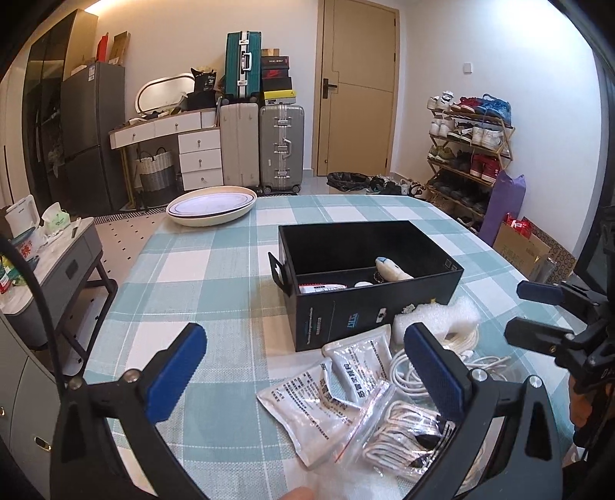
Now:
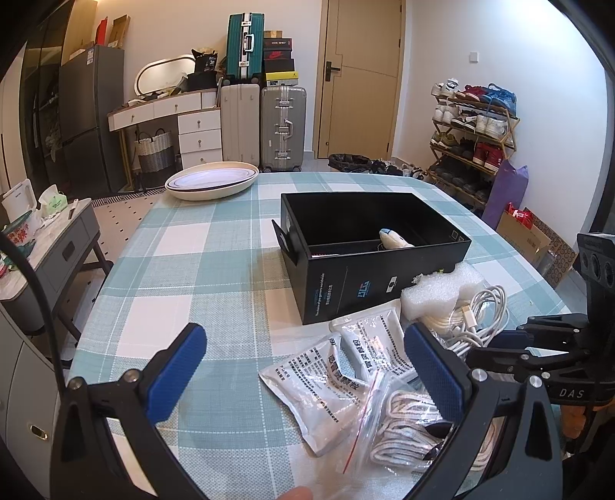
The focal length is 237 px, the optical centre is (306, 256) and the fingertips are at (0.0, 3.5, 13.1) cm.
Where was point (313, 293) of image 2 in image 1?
[304, 324]
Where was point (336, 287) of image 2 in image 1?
[325, 319]
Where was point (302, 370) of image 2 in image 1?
[295, 392]
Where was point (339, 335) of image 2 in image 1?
[330, 360]
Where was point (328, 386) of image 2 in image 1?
[320, 407]
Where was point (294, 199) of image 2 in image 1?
[289, 231]
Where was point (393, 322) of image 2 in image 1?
[382, 347]
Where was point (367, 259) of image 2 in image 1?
[355, 294]
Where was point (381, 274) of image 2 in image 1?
[370, 306]
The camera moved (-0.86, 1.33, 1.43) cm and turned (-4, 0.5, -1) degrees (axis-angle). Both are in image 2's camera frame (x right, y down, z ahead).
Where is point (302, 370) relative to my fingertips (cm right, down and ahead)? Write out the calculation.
In image 1: (295, 392)
Lens distortion: significant, but it mostly cancels in the depth
Corrected for the turn = (295, 392) rotated by (4, -0.5, 1) degrees = (291, 371)
Disparity in x = 291 - 302 = -11 px
Pixels from centre = 291 - 306 = -15 px
Depth = (focal length · move right - pixels from centre · move ahead) / disparity = (237 · (-0.86) - (-15) · 1.43) / (-11) = (-203.82 - (-21.45)) / (-11) = -182.37 / (-11) = 16.6 cm
Right of the camera ≈ -0.3 cm
Down from the camera ≈ 8.7 cm
From the fingertips = (right, down, depth) - fingertips = (-0.3, 8.7, 16.6) - (0.0, 3.5, 13.1) = (-0.3, 5.2, 3.5) cm
Between the fingers? no
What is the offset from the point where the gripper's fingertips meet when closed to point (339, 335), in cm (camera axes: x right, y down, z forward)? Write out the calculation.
In image 1: (330, 360)
Lens distortion: small
Corrected for the turn = (330, 360) rotated by (4, -0.5, 1) degrees = (326, 341)
Disparity in x = 326 - 339 = -13 px
Pixels from centre = 326 - 306 = 20 px
Depth = (focal length · move right - pixels from centre · move ahead) / disparity = (237 · (-0.86) - 20 · 1.43) / (-13) = (-203.82 - 28.6) / (-13) = -232.42 / (-13) = 17.9 cm
Right of the camera ≈ 2.6 cm
Down from the camera ≈ 6.3 cm
From the fingertips = (right, down, depth) - fingertips = (2.6, 6.3, 17.9) - (0.0, 3.5, 13.1) = (2.6, 2.8, 4.8) cm
Between the fingers? no
